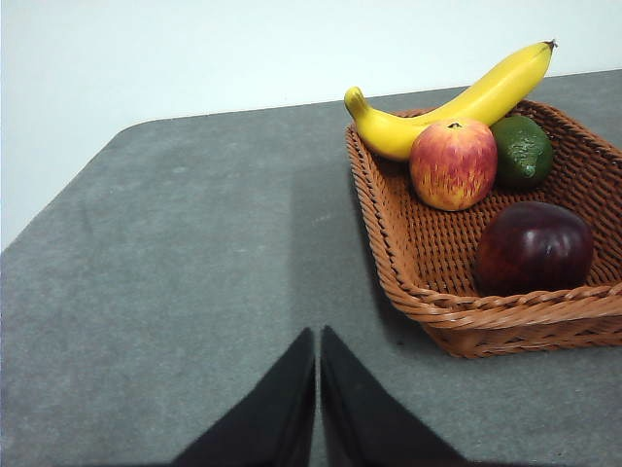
Question: the depth at the banana?
Answer: Approximately 402 millimeters

Question: Tell me the width of the red-and-yellow apple in the real world.
Answer: Approximately 67 millimeters

Question: which one closer to camera, the red-and-yellow apple or the brown wicker basket?
Answer: The brown wicker basket

Question: Let me know the depth of the green fruit.
Answer: Approximately 357 millimeters

